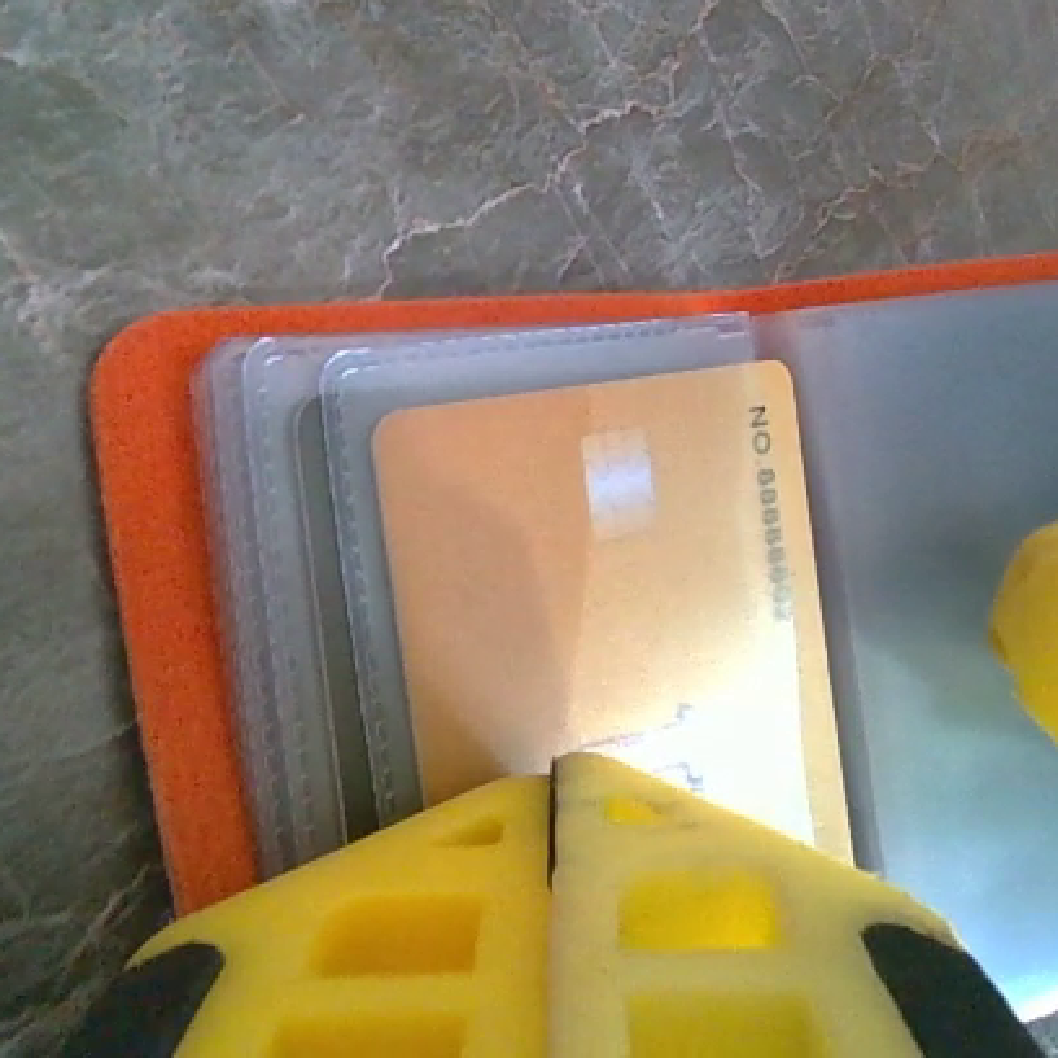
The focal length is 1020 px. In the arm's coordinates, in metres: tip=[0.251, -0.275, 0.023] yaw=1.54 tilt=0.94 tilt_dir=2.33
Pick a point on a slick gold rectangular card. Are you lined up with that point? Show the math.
Slick gold rectangular card: pixel (569, 566)
Where the gripper would land if lowered vertically: (473, 796)
Gap right in the image ~ 0.001 m
Gap up in the image ~ 0.022 m
Image right, in the arm's axes = (cos(yaw), sin(yaw)) = (cos(1.54), sin(1.54)) = (0.031, 1.000)
Image up, in the arm's axes = (-sin(yaw), cos(yaw)) = (-1.000, 0.031)
Move = gap right * image right + gap up * image up = 0.001 * (0.031, 1.000) + 0.022 * (-1.000, 0.031) = (-0.022, 0.002) m
New position = tip + move = (0.251, -0.275) + (-0.022, 0.002) = (0.229, -0.273) m
Distance to move = sqrt((-0.022)**2 + 0.002**2) = 0.022 m
Lined up (within 0.02 m)? 0.022 >= 0.02, so no
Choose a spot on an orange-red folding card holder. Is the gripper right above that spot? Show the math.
Orange-red folding card holder: pixel (141, 592)
Where the gripper would land if lowered vertically: (473, 796)
Gap right in the image ~ -0.036 m
Gap up in the image ~ 0.020 m
Image right, in the arm's axes = (cos(yaw), sin(yaw)) = (cos(1.54), sin(1.54)) = (0.031, 1.000)
Image up, in the arm's axes = (-sin(yaw), cos(yaw)) = (-1.000, 0.031)
Move = gap right * image right + gap up * image up = -0.036 * (0.031, 1.000) + 0.020 * (-1.000, 0.031) = (-0.021, -0.035) m
New position = tip + move = (0.251, -0.275) + (-0.021, -0.035) = (0.230, -0.310) m
Distance to move = sqrt((-0.021)**2 + (-0.035)**2) = 0.041 m
Lined up (within 0.02 m)? 0.041 >= 0.02, so no
